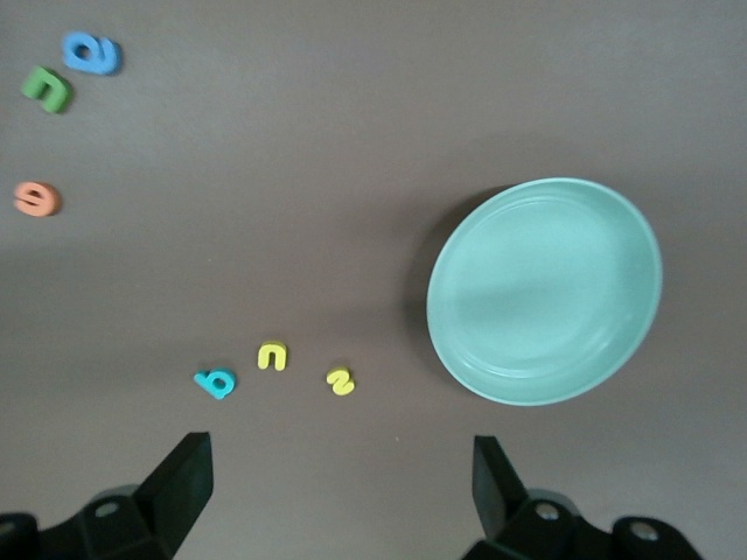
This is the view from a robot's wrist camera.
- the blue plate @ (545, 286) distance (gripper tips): 0.28 metres
